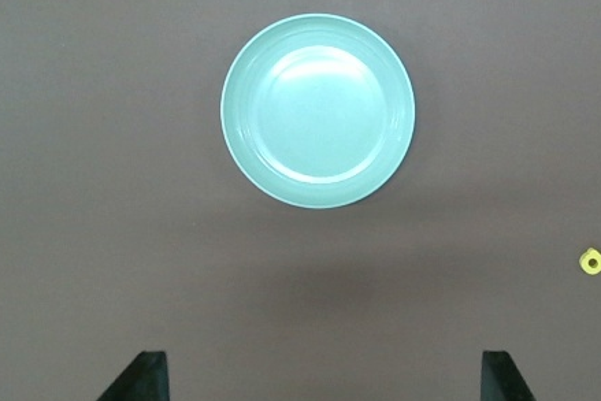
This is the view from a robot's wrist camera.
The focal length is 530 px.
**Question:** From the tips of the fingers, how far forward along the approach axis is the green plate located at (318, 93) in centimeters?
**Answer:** 39.8

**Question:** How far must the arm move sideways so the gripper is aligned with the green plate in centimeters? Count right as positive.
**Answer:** -3.4

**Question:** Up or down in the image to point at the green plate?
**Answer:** up

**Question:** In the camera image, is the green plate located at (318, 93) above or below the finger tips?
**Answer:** above

